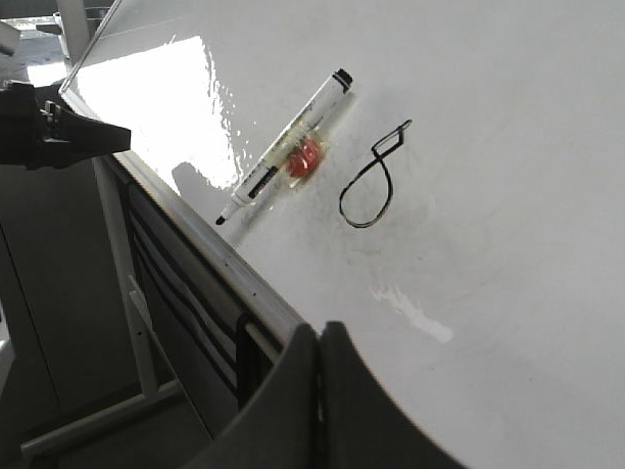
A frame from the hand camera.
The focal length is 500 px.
the surface at (539,419) depth (from camera):
20.3 centimetres
sensor-to-surface at (98,413) distance:
131.6 centimetres
the surface at (330,393) range from camera:
8.2 centimetres
the surface at (98,413) ↔ the surface at (424,228) distance:
129.6 centimetres
the surface at (544,222) camera range:
23.0 centimetres
